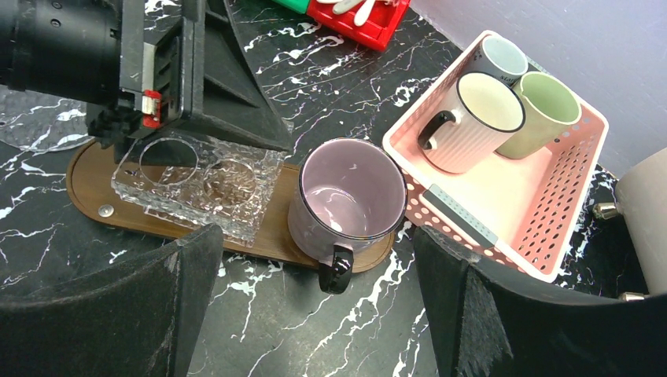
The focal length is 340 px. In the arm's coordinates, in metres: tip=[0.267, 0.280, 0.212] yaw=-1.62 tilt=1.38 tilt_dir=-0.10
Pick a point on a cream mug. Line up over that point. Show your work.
Cream mug: at (480, 118)
Going straight down, the gripper lands at: (273, 309)
Error right in the image ≈ 0.202 m
Error up in the image ≈ 0.192 m
Image right, in the arm's axes = (cos(yaw), sin(yaw)) = (cos(-1.62), sin(-1.62)) = (-0.049, -0.999)
Image up, in the arm's axes = (-sin(yaw), cos(yaw)) = (0.999, -0.049)
Move = error right × image right + error up × image up = 0.202 × (-0.049, -0.999) + 0.192 × (0.999, -0.049) = (0.182, -0.211) m
Goal = tip + move = (0.267, 0.280) + (0.182, -0.211) = (0.449, 0.069) m
Distance to move = √(0.182² + (-0.211)²) = 0.279 m
Lined up before the move (within 0.02 m)? 0.279 ≥ 0.02, so no
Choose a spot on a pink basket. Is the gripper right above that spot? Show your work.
Pink basket: at (506, 208)
Going straight down, the gripper lands at: (273, 309)
Error right in the image ≈ 0.291 m
Error up in the image ≈ 0.134 m
Image right, in the arm's axes = (cos(yaw), sin(yaw)) = (cos(-1.62), sin(-1.62)) = (-0.049, -0.999)
Image up, in the arm's axes = (-sin(yaw), cos(yaw)) = (0.999, -0.049)
Move = error right × image right + error up × image up = 0.291 × (-0.049, -0.999) + 0.134 × (0.999, -0.049) = (0.120, -0.297) m
Goal = tip + move = (0.267, 0.280) + (0.120, -0.297) = (0.387, -0.017) m
Distance to move = √(0.120² + (-0.297)²) = 0.320 m
Lined up (within 0.02 m)? 0.320 ≥ 0.02, so no
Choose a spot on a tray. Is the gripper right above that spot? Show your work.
Tray: at (91, 168)
Going straight down, the gripper lands at: (273, 309)
Error right in the image ≈ -0.173 m
Error up in the image ≈ 0.110 m
Image right, in the arm's axes = (cos(yaw), sin(yaw)) = (cos(-1.62), sin(-1.62)) = (-0.049, -0.999)
Image up, in the arm's axes = (-sin(yaw), cos(yaw)) = (0.999, -0.049)
Move = error right × image right + error up × image up = -0.173 × (-0.049, -0.999) + 0.110 × (0.999, -0.049) = (0.118, 0.167) m
Goal = tip + move = (0.267, 0.280) + (0.118, 0.167) = (0.385, 0.447) m
Distance to move = √(0.118² + 0.167²) = 0.204 m
Lined up (within 0.02 m)? 0.204 ≥ 0.02, so no
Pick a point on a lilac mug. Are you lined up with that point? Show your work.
Lilac mug: at (348, 203)
Going straight down, the gripper lands at: (273, 309)
Error right in the image ≈ 0.066 m
Error up in the image ≈ 0.100 m
Image right, in the arm's axes = (cos(yaw), sin(yaw)) = (cos(-1.62), sin(-1.62)) = (-0.049, -0.999)
Image up, in the arm's axes = (-sin(yaw), cos(yaw)) = (0.999, -0.049)
Move = error right × image right + error up × image up = 0.066 × (-0.049, -0.999) + 0.100 × (0.999, -0.049) = (0.097, -0.071) m
Goal = tip + move = (0.267, 0.280) + (0.097, -0.071) = (0.364, 0.209) m
Distance to move = √(0.097² + (-0.071)²) = 0.120 m
Lined up (within 0.02 m)? 0.120 ≥ 0.02, so no
